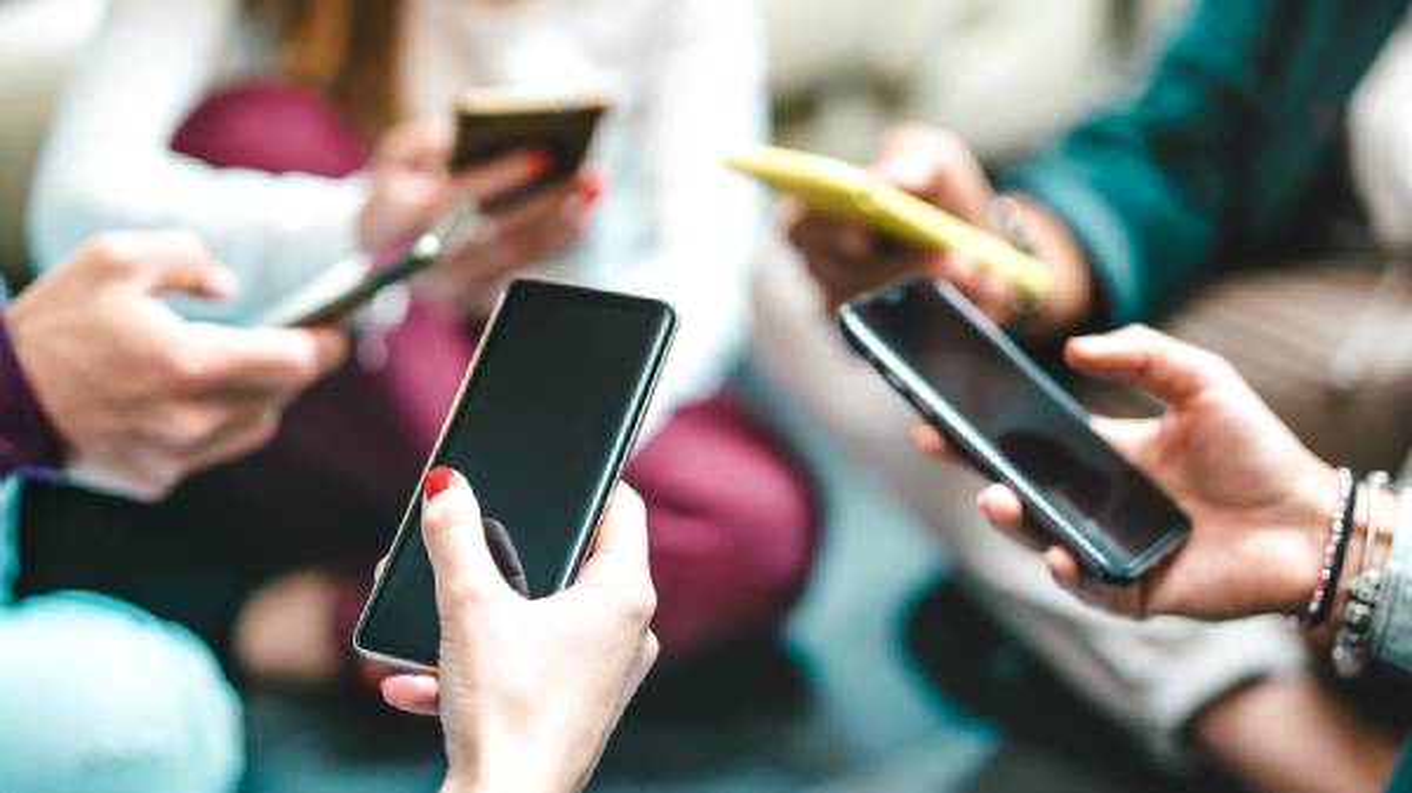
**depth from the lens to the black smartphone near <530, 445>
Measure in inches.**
26.4

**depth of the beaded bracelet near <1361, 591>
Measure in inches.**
27.9

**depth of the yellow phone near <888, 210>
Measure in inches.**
29.9

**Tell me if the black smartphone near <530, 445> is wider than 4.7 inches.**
No

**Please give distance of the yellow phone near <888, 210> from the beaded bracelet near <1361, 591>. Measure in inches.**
8.8

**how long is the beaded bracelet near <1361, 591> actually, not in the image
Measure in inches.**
3.0

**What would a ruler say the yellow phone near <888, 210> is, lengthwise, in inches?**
5.2

